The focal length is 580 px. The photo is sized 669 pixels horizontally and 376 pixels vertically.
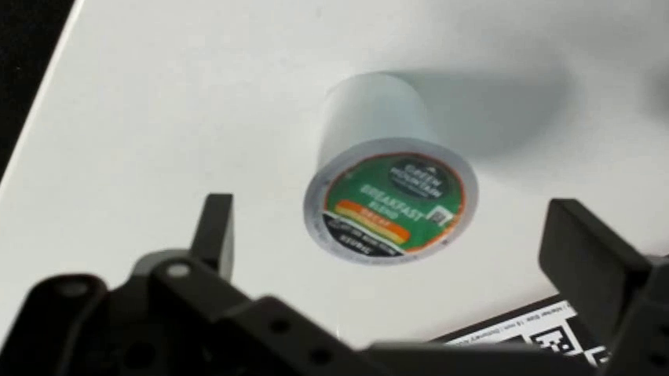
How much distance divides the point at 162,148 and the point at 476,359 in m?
0.144

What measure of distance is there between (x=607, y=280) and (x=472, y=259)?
11.9 cm

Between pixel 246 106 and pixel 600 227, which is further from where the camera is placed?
pixel 246 106

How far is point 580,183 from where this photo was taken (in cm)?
23.0

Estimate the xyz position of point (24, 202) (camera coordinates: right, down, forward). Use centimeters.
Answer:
(-12.3, 0.6, 21.8)

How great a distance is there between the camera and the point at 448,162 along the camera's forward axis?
156 millimetres

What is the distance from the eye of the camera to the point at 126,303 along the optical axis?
11.0 cm

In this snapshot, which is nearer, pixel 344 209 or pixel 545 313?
pixel 344 209

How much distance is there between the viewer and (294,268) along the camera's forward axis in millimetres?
252

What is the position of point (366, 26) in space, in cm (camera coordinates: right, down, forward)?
(1.0, -5.1, 17.9)

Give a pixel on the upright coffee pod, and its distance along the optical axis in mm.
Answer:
[388,175], 158 mm

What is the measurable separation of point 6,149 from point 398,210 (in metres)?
1.346

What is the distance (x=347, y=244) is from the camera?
0.569 feet

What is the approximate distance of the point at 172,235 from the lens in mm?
235

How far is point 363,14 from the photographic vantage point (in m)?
0.176

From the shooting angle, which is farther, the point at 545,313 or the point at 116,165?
the point at 545,313

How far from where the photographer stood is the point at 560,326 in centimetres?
27.0

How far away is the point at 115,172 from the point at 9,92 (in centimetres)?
114.6
